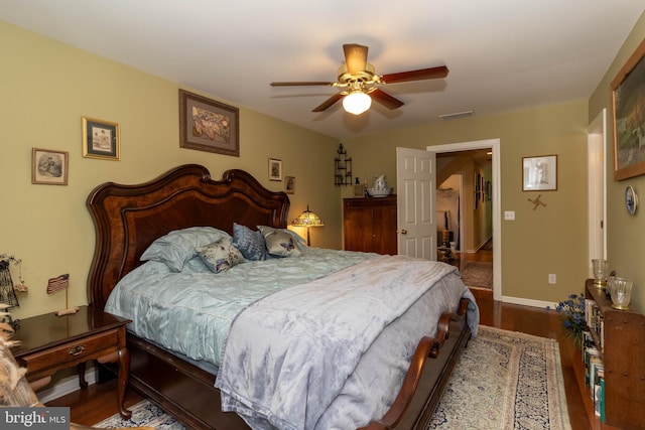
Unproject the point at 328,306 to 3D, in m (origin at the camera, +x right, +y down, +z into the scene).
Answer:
(0.03, 0.44, 1.53)

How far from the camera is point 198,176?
3.14 metres

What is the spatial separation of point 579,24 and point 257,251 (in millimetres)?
2980

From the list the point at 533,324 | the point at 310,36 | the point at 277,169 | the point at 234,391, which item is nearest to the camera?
the point at 234,391

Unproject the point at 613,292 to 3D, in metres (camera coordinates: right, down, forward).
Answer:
(1.78, 0.47, 1.95)

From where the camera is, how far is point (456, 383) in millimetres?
2275

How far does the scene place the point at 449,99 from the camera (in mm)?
3559

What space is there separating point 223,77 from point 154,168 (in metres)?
1.04

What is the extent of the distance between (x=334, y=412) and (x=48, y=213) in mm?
2320

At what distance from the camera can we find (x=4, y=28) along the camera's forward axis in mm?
2027

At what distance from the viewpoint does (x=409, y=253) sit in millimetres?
4277

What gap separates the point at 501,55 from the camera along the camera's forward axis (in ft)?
8.34

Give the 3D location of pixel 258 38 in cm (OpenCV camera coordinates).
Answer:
(-45, -124, 224)

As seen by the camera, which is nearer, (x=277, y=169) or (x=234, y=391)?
(x=234, y=391)

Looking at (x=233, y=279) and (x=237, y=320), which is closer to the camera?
(x=237, y=320)

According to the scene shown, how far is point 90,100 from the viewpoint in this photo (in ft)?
8.01

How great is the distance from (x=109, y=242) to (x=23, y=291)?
1.84 feet

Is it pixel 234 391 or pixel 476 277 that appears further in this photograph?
pixel 476 277

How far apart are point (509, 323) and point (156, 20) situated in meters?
4.11

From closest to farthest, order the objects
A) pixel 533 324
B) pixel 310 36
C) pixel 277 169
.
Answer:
pixel 310 36
pixel 533 324
pixel 277 169

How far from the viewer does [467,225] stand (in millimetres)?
8047

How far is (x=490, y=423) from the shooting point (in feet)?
6.11

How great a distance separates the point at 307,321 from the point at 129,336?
151 centimetres
